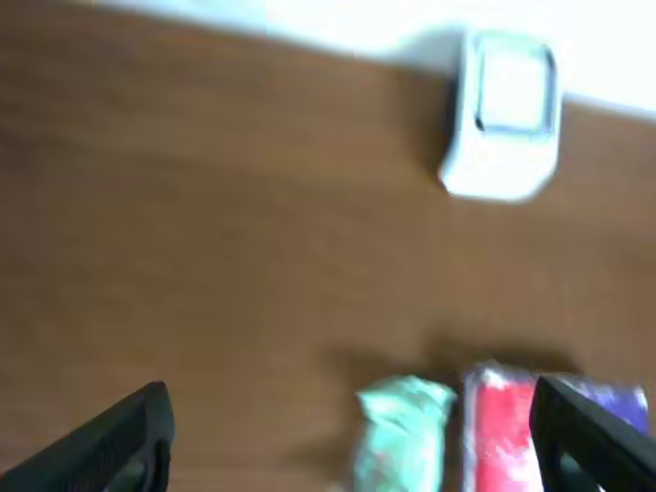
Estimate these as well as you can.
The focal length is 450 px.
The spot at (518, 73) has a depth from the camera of 34.8 cm.
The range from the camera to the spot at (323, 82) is 40.9 cm.
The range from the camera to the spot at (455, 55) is 41.0 cm.
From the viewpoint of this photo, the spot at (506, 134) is 35.2 cm away.
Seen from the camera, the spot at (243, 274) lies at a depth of 34.8 cm.
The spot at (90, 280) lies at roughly 33.2 cm from the camera.
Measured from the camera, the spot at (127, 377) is 31.6 cm away.
